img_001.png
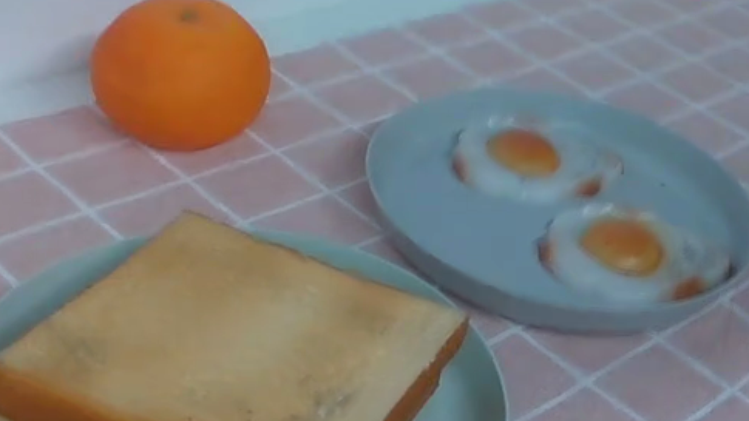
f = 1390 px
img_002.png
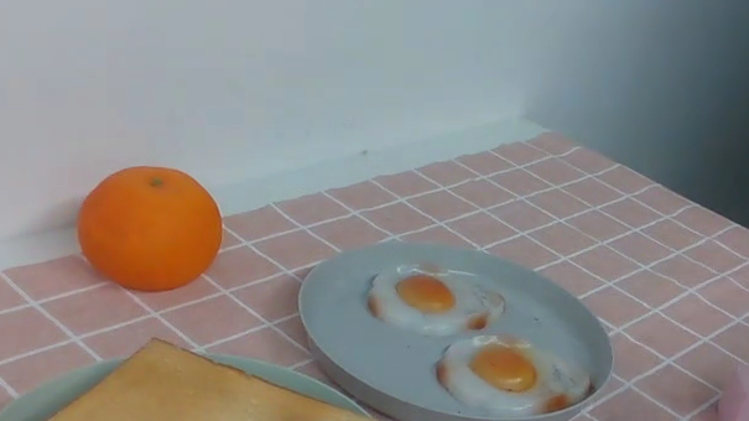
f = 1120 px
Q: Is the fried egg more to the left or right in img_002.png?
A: right
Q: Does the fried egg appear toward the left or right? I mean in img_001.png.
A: right
